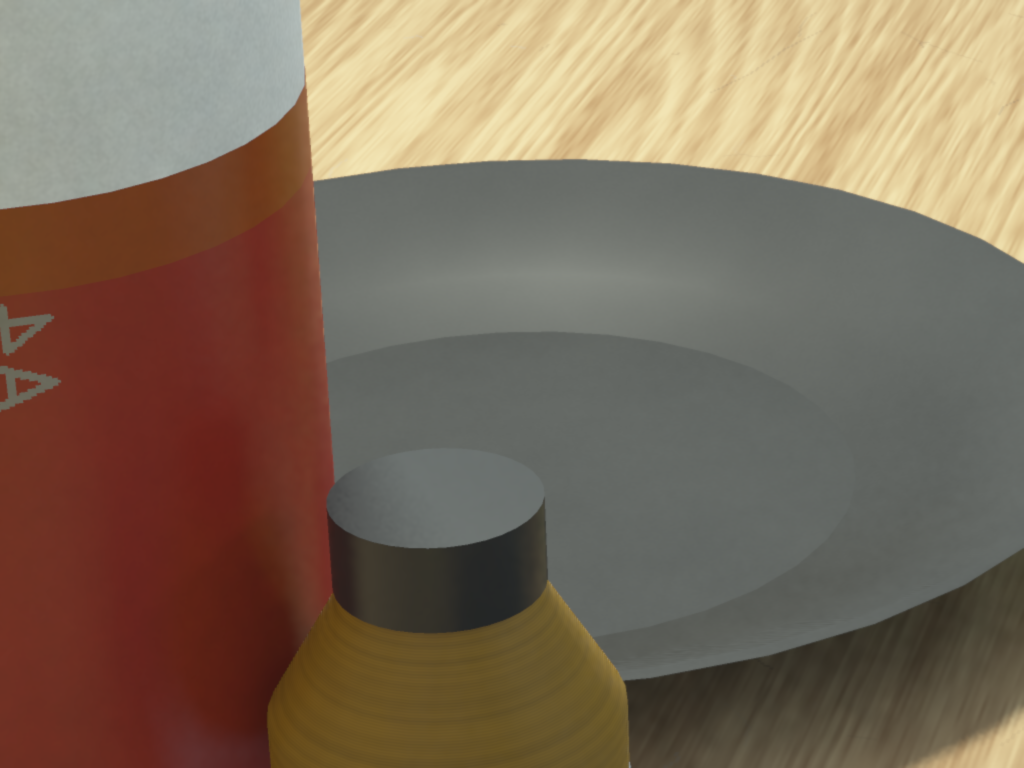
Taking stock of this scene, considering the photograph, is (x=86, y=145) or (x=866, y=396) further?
(x=866, y=396)

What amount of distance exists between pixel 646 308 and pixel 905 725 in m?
0.177

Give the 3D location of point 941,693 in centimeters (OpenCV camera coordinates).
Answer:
(7.8, 5.6, 62.9)

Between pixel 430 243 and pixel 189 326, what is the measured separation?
32.8 centimetres

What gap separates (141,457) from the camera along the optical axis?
18.42 inches

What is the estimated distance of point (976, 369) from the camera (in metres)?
0.718

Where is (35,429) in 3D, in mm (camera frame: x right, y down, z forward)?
(-64, 6, 461)

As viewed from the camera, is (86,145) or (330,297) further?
(330,297)

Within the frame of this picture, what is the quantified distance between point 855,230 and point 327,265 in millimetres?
120

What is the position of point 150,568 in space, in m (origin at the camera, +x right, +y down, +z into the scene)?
(-0.050, 0.025, 0.475)

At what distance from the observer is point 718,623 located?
2.100 feet

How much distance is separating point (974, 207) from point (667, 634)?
0.762 ft

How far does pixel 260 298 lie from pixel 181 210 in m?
0.022

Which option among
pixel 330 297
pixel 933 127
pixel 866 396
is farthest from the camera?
pixel 933 127

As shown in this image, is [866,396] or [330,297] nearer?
[866,396]

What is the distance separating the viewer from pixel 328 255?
0.787m

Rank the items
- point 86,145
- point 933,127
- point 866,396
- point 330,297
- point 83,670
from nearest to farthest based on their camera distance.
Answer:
point 86,145 < point 83,670 < point 866,396 < point 330,297 < point 933,127

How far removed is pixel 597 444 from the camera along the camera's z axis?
2.358 feet

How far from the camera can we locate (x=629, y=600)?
2.157 feet

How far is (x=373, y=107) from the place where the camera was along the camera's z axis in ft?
3.005

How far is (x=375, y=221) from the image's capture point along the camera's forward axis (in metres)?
0.795

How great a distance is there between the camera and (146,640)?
479 millimetres

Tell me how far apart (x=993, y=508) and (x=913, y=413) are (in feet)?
0.203
